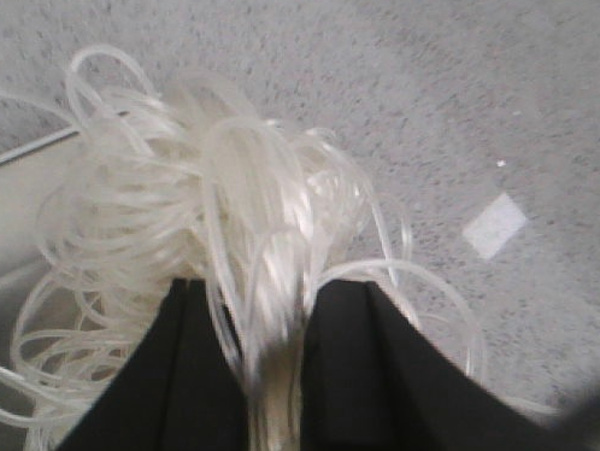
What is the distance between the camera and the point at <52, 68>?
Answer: 26.3 cm
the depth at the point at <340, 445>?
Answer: 7.7 cm
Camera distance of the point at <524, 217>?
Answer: 34.9 cm
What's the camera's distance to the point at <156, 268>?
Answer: 13.8 cm
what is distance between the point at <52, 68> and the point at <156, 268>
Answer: 16.9 cm
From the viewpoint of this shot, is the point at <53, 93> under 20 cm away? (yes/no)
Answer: no
